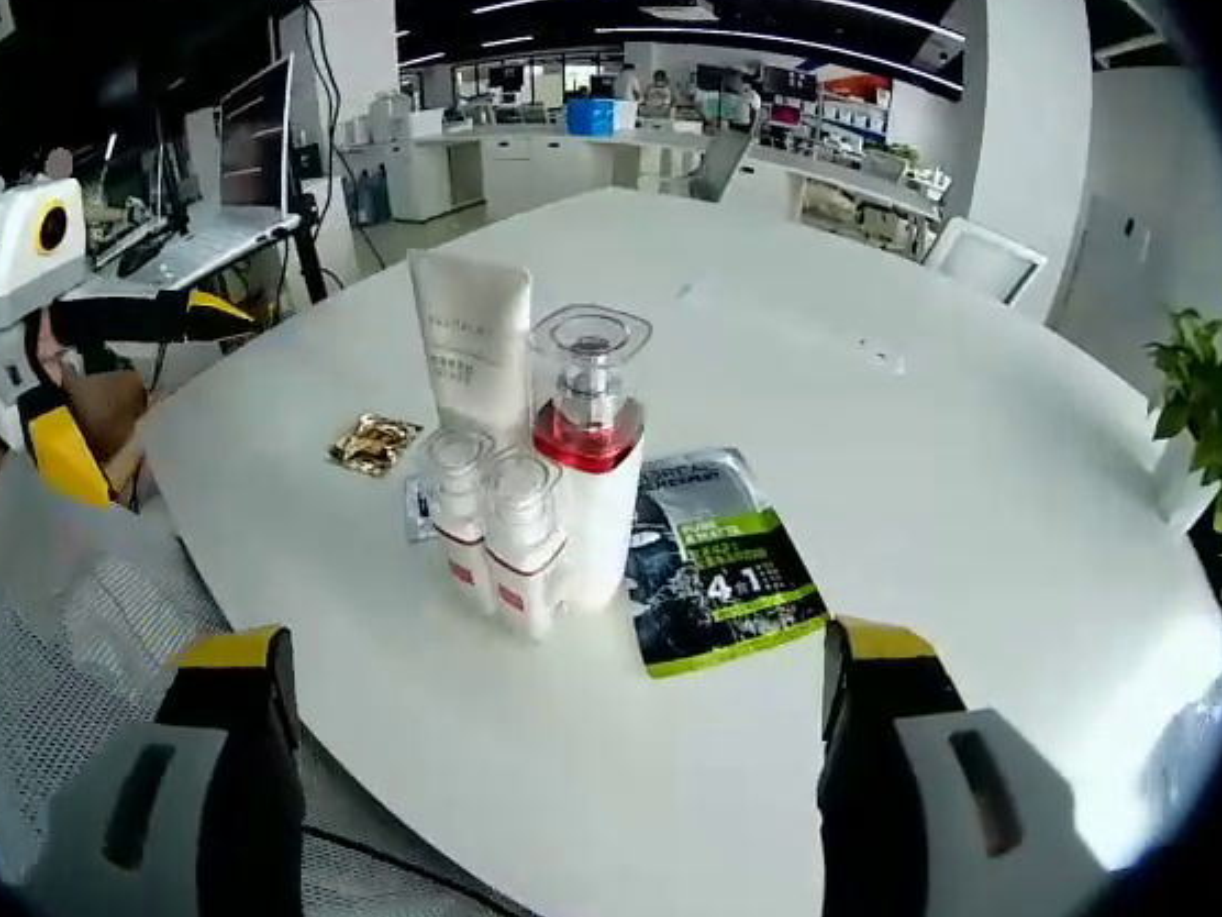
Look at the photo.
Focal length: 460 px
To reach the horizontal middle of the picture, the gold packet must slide right.
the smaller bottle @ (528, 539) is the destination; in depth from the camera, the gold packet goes closer
